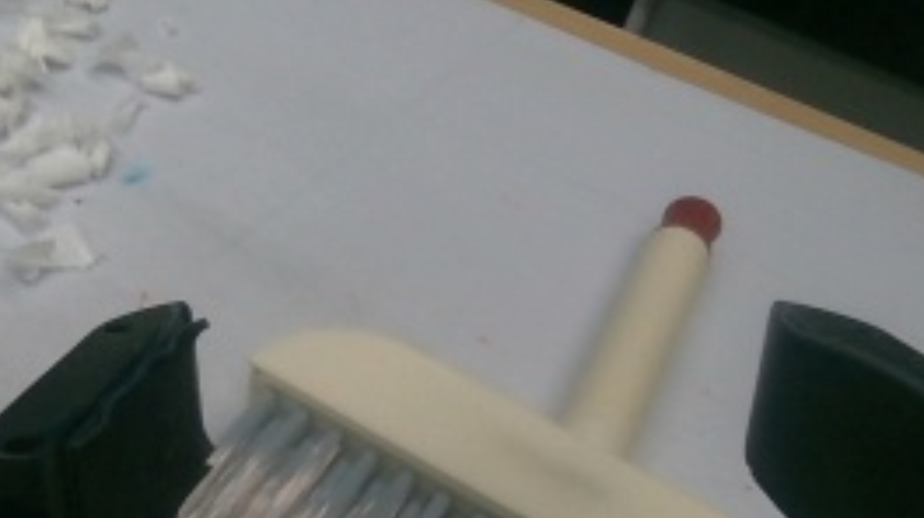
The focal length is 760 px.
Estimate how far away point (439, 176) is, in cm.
29.8
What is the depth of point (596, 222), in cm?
30.0
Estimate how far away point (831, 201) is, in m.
0.357
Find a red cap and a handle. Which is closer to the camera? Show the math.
Red cap: at (691, 211), depth ≈ 29.0 cm
Handle: at (610, 397), depth ≈ 22.0 cm
Comparison: 22.0 < 29.0
Closer to the camera: handle
